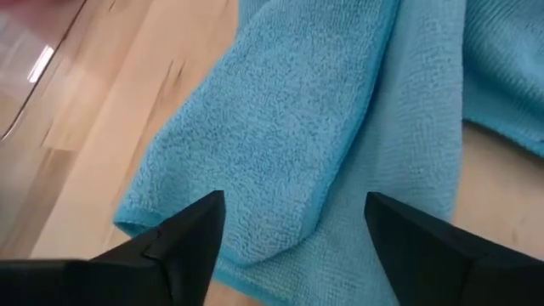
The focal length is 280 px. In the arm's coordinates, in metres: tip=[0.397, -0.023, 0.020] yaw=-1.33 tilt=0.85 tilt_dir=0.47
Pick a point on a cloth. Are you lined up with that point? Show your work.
Cloth: at (316, 268)
Going straight down, the gripper lands at: (307, 217)
Error right in the picture ≈ 0.002 m
Error up in the picture ≈ -0.022 m
Picture right, in the arm's axes = (cos(yaw), sin(yaw)) = (cos(-1.33), sin(-1.33)) = (0.238, -0.971)
Picture up, in the arm's axes = (-sin(yaw), cos(yaw)) = (0.971, 0.238)
Move = error right × picture right + error up × picture up = 0.002 × (0.238, -0.971) + (-0.022) × (0.971, 0.238) = (-0.021, -0.007) m
New position = tip + move = (0.397, -0.023) + (-0.021, -0.007) = (0.376, -0.030) m
Distance to move = √((-0.021)² + (-0.007)²) = 0.022 m
Lined up (within 0.02 m)? 0.022 ≥ 0.02, so no
